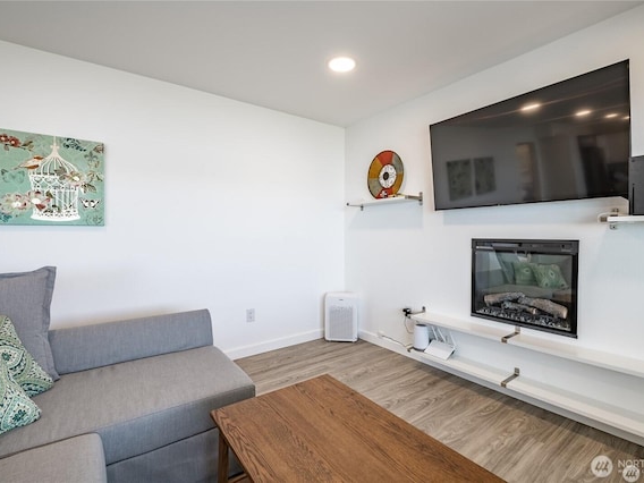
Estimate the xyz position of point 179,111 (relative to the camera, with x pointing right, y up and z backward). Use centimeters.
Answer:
(-116, 107, -266)

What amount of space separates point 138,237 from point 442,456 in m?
2.45

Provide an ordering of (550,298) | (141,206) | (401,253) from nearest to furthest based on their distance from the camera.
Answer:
(550,298)
(141,206)
(401,253)

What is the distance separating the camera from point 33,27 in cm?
192

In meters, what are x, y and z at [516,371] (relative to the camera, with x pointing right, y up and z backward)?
(1.36, -0.91, -2.18)

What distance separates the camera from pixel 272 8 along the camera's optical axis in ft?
5.62

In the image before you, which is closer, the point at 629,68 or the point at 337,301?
the point at 629,68

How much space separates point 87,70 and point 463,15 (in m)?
2.49

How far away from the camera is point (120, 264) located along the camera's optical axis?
8.03ft

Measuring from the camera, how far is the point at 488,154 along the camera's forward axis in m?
2.23

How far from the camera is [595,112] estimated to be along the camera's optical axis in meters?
1.70

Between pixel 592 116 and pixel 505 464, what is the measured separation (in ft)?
6.31

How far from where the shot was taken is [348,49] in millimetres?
2071

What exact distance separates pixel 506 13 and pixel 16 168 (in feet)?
10.1

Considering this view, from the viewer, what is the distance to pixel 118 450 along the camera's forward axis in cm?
131

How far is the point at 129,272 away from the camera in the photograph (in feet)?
8.15

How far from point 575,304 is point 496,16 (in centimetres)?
175

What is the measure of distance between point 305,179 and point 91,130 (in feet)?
5.97

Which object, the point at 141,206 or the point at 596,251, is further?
the point at 141,206

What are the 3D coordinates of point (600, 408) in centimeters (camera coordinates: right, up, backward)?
(158, -95, -174)

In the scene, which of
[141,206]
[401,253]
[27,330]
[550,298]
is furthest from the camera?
[401,253]

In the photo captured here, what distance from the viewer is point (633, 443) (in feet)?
5.58

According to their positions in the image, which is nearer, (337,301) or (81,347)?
(81,347)
